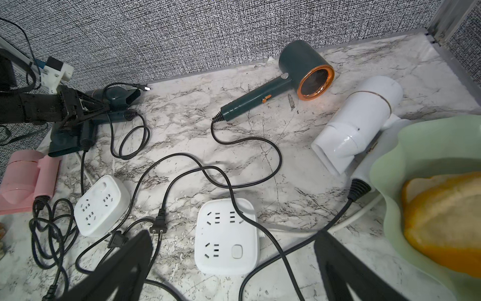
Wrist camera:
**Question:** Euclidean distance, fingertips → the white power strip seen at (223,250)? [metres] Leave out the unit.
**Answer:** 0.179

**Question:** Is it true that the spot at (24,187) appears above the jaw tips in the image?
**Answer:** yes

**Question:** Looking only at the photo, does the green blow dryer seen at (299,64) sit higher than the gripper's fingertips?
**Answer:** yes

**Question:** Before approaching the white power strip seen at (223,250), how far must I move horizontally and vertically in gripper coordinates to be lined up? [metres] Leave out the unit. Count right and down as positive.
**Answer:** -0.017, 0.151

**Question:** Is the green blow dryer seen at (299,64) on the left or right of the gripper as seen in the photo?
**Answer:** right

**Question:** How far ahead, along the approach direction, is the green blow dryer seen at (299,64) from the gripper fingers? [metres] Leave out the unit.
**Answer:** 0.308

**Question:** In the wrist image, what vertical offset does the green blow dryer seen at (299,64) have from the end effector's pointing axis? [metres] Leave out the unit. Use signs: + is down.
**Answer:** -0.073

